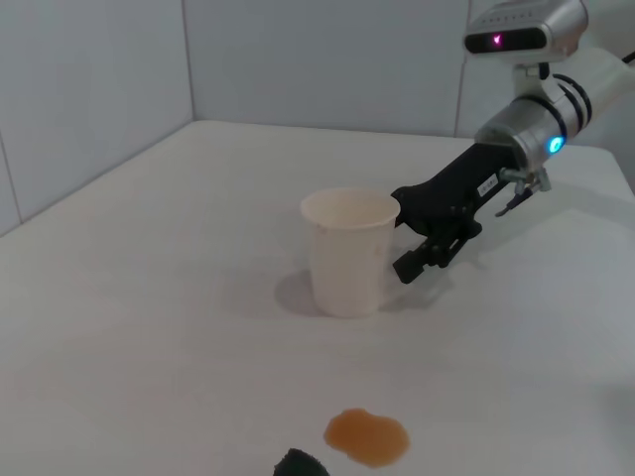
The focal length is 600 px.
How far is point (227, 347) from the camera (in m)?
0.42
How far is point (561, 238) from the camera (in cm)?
57.4
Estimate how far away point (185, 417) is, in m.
0.36
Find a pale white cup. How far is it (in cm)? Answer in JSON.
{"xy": [349, 238], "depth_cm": 41.0}
